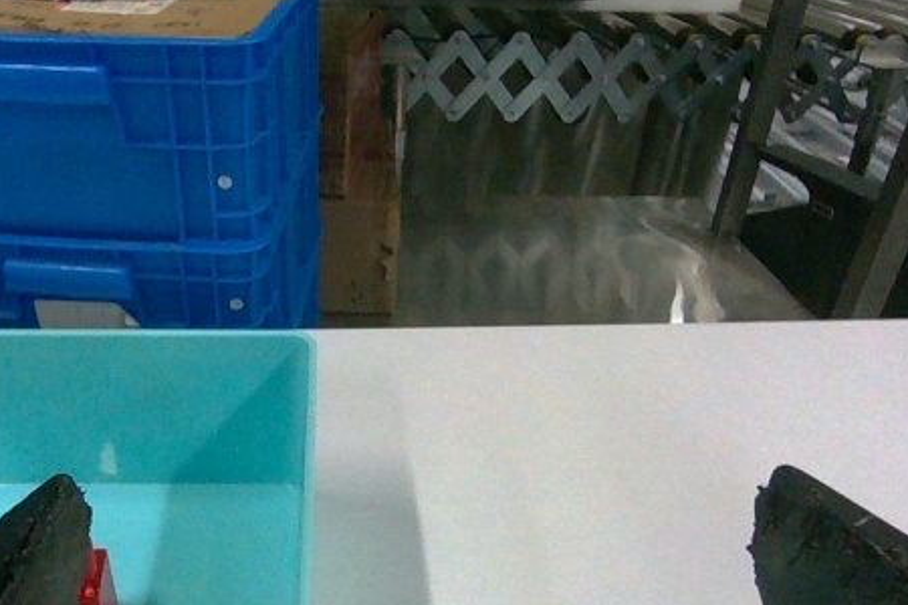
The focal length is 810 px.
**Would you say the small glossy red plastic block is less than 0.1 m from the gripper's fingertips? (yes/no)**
no

